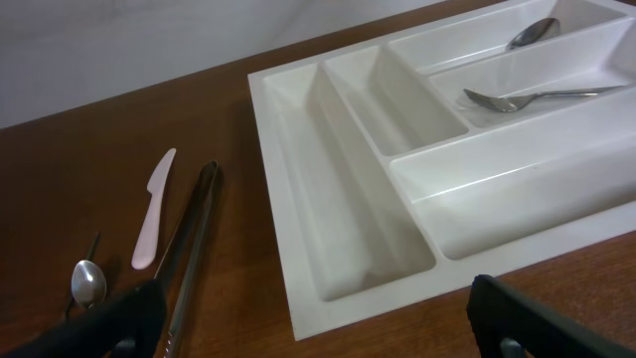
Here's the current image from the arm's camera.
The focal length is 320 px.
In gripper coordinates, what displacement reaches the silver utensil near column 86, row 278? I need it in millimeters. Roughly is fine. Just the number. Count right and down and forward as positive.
-196, 122, 135
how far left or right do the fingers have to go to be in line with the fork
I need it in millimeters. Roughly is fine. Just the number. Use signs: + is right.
201
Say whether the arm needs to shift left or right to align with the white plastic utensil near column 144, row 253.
left
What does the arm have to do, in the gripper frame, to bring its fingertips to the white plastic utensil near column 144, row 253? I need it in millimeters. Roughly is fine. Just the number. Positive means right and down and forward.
-161, 119, 165
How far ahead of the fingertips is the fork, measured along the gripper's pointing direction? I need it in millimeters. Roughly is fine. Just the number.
273
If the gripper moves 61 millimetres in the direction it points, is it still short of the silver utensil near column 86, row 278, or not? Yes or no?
Yes.
